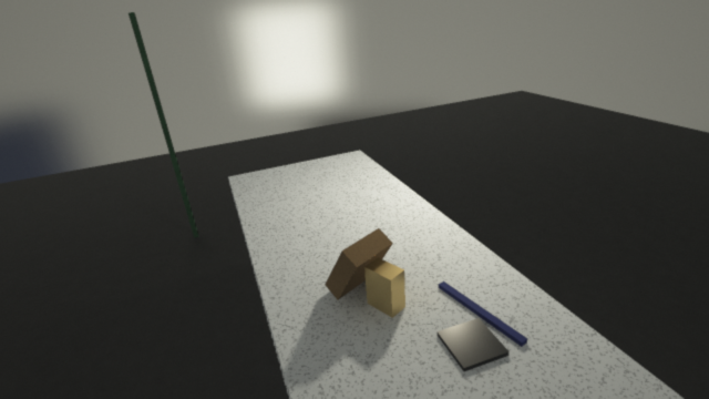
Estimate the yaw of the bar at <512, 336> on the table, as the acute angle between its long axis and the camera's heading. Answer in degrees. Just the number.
31
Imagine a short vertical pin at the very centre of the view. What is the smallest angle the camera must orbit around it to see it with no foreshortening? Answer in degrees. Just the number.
26
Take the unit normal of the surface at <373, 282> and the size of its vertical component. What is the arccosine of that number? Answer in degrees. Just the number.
90
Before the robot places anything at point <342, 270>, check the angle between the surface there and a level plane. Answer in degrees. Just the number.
90
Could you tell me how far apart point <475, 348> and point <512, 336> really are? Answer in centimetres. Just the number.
7.6
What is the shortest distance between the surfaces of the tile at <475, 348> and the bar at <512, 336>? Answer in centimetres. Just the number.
1.1
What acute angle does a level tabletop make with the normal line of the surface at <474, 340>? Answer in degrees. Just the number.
90
